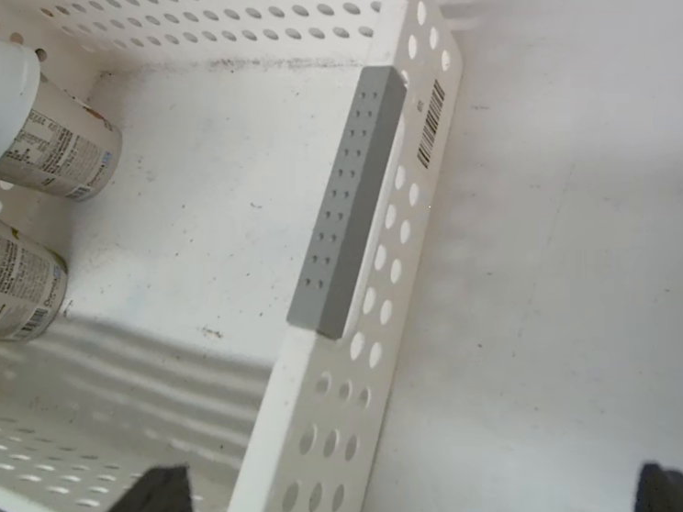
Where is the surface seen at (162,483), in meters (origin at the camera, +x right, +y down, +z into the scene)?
(-0.025, 0.029, 0.096)

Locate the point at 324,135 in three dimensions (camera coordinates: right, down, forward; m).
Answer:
(-0.007, -0.057, 0.305)

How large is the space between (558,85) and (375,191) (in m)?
0.105

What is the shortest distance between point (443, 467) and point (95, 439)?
17.2 centimetres

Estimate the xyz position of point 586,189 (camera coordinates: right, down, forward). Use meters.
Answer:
(0.097, -0.025, 0.234)

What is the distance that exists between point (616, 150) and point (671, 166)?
21 millimetres

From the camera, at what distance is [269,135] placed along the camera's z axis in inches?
12.74

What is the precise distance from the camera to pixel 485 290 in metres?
0.243

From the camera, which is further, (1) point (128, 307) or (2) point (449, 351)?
(1) point (128, 307)

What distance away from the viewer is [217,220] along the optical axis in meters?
0.323

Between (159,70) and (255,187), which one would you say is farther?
(159,70)

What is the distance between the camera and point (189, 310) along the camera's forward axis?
31.3cm

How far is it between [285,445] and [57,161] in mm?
240

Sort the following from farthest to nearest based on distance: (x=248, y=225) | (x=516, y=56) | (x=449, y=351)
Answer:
(x=248, y=225) > (x=516, y=56) > (x=449, y=351)

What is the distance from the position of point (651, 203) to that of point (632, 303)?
0.036 meters

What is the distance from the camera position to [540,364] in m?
0.225

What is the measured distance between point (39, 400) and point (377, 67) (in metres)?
0.248

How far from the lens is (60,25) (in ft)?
1.272

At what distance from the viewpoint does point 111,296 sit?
343 mm

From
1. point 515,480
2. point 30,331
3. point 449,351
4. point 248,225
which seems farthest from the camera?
point 30,331

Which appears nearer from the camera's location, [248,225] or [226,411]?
[226,411]

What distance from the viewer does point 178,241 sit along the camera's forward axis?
1.085 feet

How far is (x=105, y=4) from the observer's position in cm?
34.8
